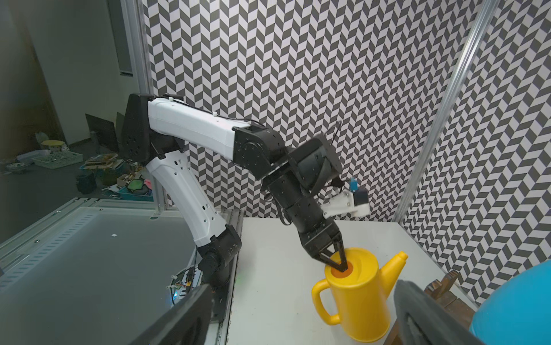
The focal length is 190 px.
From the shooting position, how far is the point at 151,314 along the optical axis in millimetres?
411

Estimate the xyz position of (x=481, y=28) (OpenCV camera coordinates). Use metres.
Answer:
(0.588, -0.425, 0.579)

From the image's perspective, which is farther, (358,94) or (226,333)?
(358,94)

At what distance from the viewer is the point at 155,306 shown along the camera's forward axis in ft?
1.396

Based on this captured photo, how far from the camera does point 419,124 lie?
2.375 ft

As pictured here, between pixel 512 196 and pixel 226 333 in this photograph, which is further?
pixel 512 196

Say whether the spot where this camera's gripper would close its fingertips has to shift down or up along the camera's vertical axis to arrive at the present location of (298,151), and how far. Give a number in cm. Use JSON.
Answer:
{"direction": "up", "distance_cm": 9.0}

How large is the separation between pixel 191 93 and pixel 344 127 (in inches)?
20.31

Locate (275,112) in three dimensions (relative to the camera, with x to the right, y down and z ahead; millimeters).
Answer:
(-34, -205, 644)

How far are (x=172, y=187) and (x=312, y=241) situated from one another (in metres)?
0.297

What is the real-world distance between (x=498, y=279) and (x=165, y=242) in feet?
3.088

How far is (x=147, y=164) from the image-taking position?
374mm

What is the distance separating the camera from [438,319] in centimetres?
6.5

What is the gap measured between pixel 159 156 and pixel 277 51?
0.430 metres

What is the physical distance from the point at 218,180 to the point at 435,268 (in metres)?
0.829

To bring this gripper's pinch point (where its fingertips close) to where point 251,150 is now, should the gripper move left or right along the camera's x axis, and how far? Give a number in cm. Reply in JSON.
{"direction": "left", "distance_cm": 5.8}

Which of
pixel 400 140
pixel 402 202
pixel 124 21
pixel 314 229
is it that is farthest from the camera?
pixel 402 202

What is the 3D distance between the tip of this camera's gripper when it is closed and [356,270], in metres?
0.269

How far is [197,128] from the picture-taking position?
0.326 m

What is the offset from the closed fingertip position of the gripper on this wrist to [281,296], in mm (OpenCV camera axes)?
(-15, 231, 401)

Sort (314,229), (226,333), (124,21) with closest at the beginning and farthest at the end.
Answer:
(314,229)
(226,333)
(124,21)

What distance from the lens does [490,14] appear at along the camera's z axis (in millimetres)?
562

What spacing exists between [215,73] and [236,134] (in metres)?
0.376

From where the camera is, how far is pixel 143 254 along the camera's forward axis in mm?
539

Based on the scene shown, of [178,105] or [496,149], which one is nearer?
[178,105]

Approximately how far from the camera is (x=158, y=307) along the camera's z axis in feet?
1.393

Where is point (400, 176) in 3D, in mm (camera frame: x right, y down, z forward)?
(479, -8, 806)
